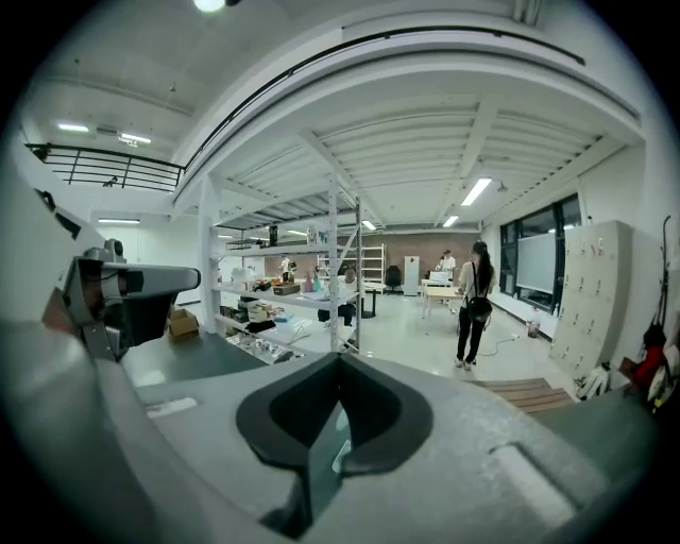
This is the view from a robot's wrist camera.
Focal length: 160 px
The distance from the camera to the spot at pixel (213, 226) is 180 centimeters.
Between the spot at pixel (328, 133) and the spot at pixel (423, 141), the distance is 124 centimeters.
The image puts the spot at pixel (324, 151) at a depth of 186 centimeters.
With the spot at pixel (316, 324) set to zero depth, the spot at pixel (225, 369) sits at -57 centimeters.
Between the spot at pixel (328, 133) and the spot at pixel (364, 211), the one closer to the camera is the spot at pixel (328, 133).
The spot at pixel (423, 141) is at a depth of 165 centimeters.
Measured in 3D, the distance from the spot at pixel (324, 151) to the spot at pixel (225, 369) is 279 centimeters.
